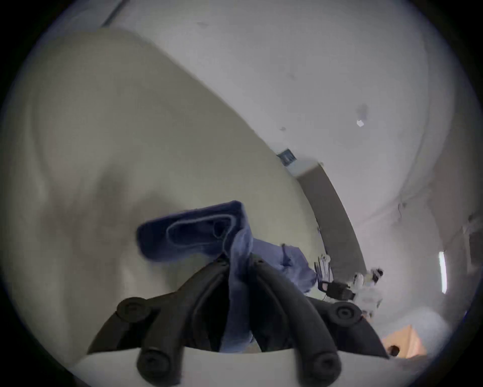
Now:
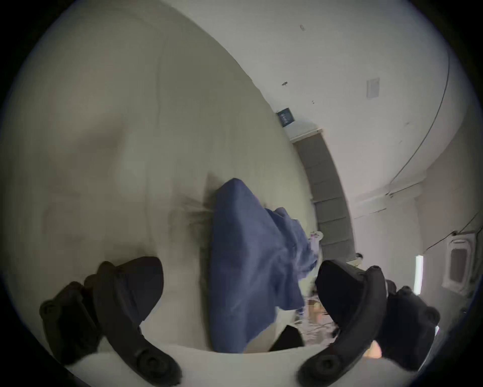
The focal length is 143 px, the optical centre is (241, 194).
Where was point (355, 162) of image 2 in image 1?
[359, 182]
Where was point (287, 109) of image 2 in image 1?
[288, 149]
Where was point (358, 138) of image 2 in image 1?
[357, 161]
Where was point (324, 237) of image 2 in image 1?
[332, 259]
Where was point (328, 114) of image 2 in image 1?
[324, 146]
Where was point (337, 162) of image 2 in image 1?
[343, 186]
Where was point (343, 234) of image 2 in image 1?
[350, 254]
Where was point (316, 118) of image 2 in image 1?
[314, 152]
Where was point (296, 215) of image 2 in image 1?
[298, 244]
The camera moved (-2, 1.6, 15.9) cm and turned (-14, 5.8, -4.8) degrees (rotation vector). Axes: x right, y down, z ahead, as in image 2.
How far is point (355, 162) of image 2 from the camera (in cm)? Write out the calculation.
Same point in image 1: (359, 182)
Lens distortion: too large to triangulate
Depth ≈ 175.7 cm
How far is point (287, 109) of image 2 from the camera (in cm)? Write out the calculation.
Same point in image 1: (288, 149)
Lens distortion: too large to triangulate
Depth ≈ 98.1 cm
